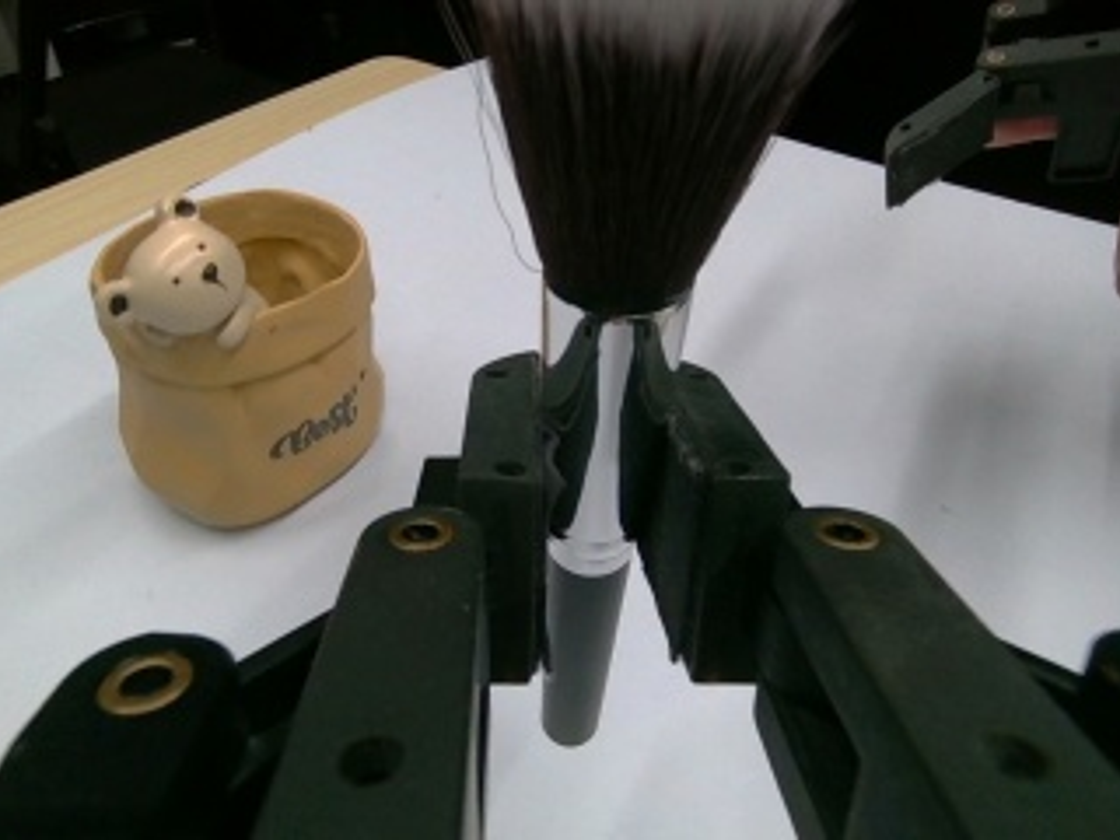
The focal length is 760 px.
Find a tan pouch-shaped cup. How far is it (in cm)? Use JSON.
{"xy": [243, 358], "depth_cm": 20.1}
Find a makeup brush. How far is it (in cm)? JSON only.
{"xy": [614, 159], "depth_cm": 6.8}
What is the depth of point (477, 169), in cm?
43.2
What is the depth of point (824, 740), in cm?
7.1
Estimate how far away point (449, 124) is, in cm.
47.2
